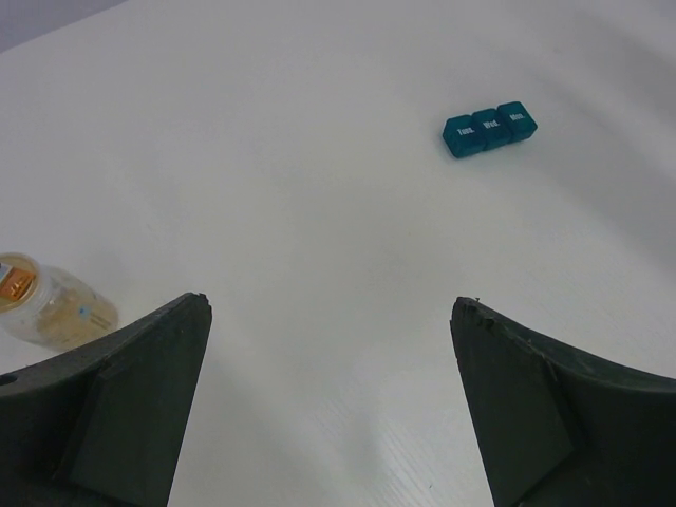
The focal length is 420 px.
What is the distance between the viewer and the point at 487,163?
1.348ft

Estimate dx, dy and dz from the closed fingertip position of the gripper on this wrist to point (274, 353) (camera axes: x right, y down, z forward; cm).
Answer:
(-4.7, 5.8, 17.4)

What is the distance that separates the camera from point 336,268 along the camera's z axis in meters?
0.356

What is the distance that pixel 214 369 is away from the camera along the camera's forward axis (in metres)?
0.316

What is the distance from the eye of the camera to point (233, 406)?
12.04 inches

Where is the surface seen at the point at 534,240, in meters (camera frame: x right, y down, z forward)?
(0.179, -0.014, 0.376)

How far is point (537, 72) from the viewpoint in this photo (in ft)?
1.541

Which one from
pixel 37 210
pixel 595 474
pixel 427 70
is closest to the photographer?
pixel 595 474

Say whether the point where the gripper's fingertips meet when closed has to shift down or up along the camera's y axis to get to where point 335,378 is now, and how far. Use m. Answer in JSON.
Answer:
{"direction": "down", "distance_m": 0.076}

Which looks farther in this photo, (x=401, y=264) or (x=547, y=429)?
(x=401, y=264)

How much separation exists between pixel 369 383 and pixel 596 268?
22.9 cm

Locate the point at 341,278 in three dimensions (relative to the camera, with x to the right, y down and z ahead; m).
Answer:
(0.002, 0.019, 0.353)

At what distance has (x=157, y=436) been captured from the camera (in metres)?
0.106

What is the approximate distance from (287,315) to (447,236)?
6.24 inches

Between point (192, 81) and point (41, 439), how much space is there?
0.447 metres

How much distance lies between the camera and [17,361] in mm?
313

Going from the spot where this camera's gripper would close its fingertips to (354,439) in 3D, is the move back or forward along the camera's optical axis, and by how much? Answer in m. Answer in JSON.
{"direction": "forward", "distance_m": 0.150}

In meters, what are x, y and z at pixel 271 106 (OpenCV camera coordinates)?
(-0.070, -0.156, 0.431)

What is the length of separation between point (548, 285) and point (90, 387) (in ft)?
1.188

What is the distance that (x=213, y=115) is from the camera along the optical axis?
0.422 metres

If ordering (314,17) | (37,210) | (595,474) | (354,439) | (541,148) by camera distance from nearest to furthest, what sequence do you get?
(595,474) < (354,439) < (37,210) < (541,148) < (314,17)

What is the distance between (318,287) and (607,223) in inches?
11.00

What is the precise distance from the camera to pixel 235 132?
414 millimetres

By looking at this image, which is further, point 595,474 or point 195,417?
point 195,417

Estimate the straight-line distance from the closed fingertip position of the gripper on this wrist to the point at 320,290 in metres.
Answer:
0.199

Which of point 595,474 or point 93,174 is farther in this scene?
point 93,174
